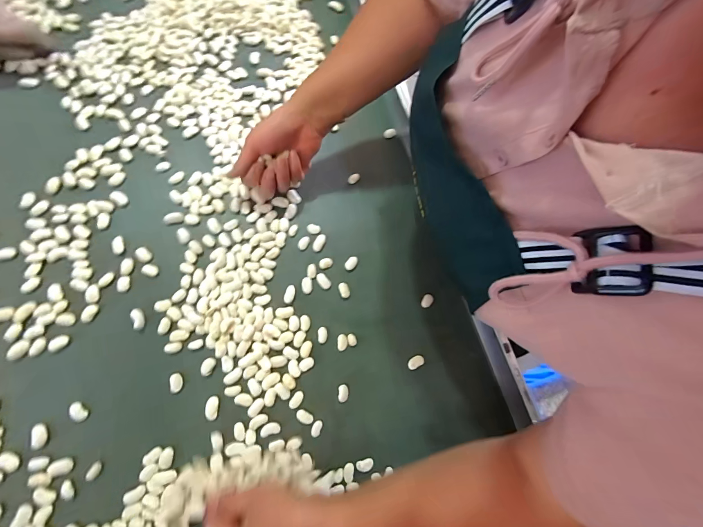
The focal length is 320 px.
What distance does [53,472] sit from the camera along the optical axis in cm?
34.2

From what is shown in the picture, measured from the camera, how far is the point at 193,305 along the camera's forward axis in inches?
16.03

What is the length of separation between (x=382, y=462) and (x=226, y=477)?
0.602 feet

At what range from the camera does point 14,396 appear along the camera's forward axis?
355 millimetres

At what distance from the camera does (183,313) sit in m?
0.402

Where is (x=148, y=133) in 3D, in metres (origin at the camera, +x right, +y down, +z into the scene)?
(-0.289, -0.186, 0.455)

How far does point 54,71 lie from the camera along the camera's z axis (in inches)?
18.11

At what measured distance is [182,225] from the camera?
431 millimetres

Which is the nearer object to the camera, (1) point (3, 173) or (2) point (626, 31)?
(2) point (626, 31)

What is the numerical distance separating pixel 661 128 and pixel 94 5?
73.7cm

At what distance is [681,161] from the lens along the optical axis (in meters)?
0.156

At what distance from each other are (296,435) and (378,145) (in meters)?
0.440

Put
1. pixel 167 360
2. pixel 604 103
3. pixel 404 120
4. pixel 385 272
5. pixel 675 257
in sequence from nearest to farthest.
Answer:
pixel 675 257
pixel 604 103
pixel 167 360
pixel 385 272
pixel 404 120

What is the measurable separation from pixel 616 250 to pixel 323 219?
1.141ft

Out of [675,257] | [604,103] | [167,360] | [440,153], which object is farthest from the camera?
[167,360]

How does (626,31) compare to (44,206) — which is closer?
(626,31)

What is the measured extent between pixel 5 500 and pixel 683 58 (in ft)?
2.128

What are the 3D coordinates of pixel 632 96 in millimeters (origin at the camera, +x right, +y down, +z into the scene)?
(154, -91, 175)

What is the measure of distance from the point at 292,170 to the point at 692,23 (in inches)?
14.02

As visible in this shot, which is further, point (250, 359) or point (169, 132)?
point (169, 132)

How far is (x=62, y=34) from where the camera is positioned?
0.480m

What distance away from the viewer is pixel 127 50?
488 mm

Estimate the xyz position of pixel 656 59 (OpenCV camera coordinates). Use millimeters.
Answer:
(157, -105, 164)
